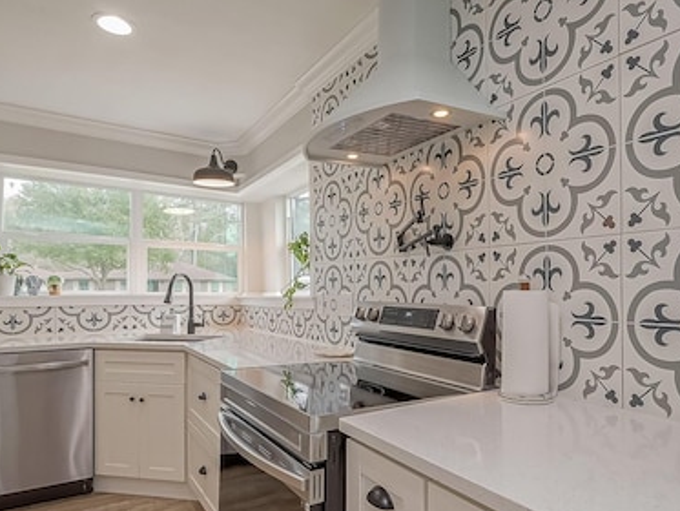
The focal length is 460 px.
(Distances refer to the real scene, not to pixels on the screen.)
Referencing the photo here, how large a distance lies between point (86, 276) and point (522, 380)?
3.38m

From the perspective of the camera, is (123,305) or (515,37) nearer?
(515,37)

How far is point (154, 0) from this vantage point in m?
2.07

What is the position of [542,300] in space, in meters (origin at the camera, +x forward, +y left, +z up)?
(1.13, -0.53, -0.12)

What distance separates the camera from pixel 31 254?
3.45 m

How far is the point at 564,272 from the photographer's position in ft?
3.91

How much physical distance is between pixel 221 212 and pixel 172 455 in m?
2.10

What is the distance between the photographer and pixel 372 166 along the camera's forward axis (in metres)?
2.07

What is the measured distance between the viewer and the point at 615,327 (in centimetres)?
106

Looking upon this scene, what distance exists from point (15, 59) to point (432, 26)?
226cm

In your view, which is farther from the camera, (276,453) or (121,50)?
(121,50)

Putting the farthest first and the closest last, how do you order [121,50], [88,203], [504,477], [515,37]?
[88,203] > [121,50] > [515,37] > [504,477]

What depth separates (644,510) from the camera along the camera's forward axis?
553mm

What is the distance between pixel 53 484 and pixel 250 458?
6.86 feet

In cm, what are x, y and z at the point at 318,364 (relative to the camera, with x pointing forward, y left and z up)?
(184, 8, -44)

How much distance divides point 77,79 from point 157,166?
974 millimetres

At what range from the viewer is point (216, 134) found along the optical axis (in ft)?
12.2

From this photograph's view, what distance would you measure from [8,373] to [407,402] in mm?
2503

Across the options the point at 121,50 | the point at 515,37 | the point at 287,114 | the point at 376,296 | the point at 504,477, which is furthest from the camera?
the point at 287,114

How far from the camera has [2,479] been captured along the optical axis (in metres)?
2.63

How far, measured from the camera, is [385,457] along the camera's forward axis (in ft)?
2.92

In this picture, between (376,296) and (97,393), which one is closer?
(376,296)

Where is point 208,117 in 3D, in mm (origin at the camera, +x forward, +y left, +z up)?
(3363, 879, 932)
